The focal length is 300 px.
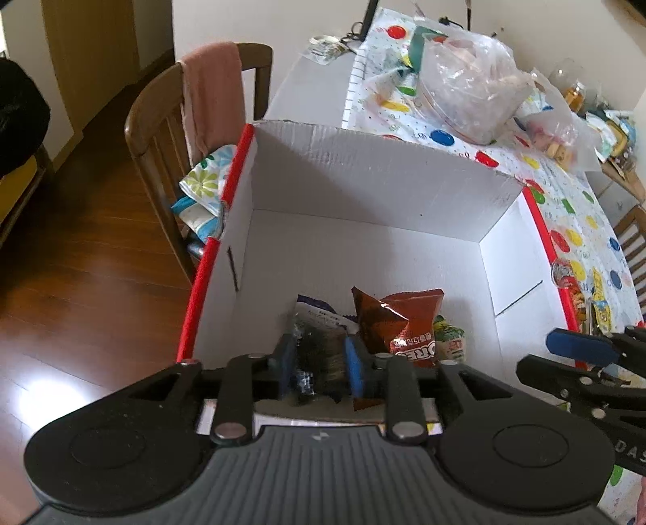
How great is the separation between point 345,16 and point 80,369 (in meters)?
1.47

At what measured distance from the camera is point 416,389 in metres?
0.08

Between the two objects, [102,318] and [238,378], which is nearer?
[238,378]

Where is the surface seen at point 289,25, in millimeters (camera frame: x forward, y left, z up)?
(699, 92, 741)

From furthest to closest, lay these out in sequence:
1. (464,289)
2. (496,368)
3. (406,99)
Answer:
1. (406,99)
2. (464,289)
3. (496,368)

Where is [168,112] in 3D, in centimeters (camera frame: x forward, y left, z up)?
(46.3, 28.4, 29.5)

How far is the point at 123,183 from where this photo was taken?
4.077 ft

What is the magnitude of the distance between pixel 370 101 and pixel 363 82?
5.9cm

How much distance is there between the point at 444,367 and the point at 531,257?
226 millimetres

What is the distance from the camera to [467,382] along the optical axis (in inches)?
3.25

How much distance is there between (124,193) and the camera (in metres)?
1.21

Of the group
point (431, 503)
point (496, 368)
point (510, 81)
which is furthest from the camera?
point (510, 81)

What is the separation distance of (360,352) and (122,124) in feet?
7.01

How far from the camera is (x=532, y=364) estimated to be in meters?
0.13

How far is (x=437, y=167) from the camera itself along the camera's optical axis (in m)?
0.26

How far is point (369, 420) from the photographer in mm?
218

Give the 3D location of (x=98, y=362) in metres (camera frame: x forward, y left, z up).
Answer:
(0.833, 0.794, -0.335)

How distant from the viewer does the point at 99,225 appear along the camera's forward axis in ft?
3.62

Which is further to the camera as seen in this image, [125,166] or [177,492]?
[125,166]

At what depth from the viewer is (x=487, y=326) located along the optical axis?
28.5 centimetres

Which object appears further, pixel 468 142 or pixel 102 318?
pixel 102 318

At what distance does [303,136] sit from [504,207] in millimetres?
225

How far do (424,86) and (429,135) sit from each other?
105mm
